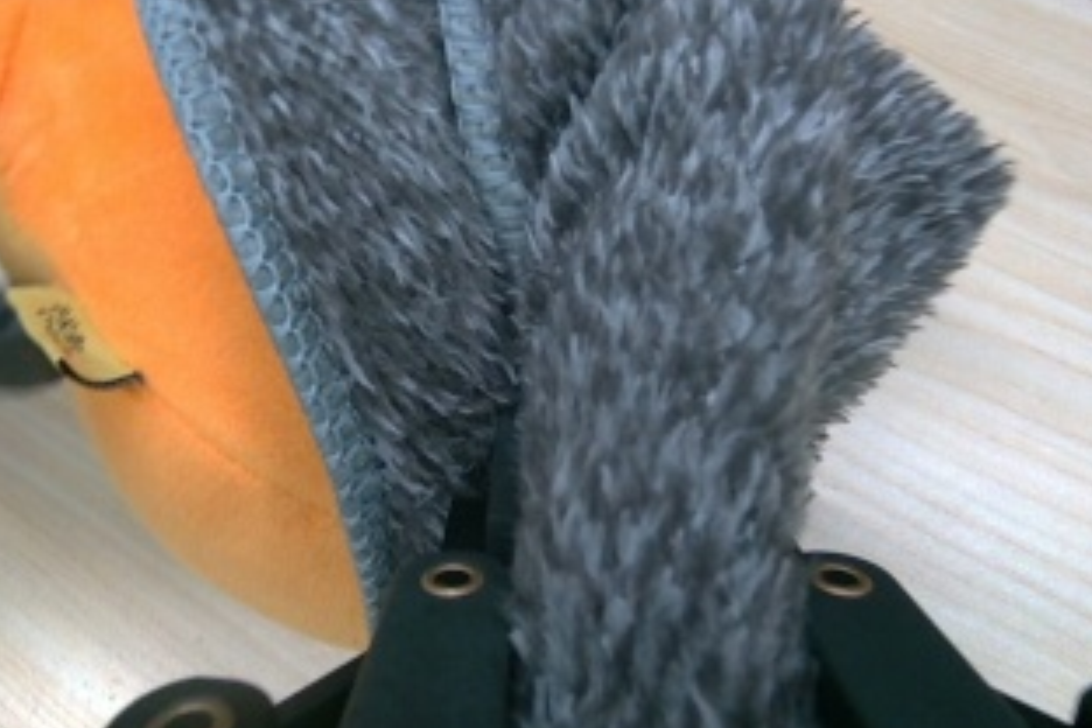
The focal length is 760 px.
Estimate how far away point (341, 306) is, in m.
0.095
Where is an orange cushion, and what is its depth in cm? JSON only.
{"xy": [127, 341], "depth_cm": 9.8}
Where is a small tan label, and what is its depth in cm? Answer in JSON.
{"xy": [61, 334], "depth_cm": 9.7}
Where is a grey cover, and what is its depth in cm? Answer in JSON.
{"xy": [638, 341], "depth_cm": 7.4}
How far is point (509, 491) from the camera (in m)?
0.090
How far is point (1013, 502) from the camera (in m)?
0.181
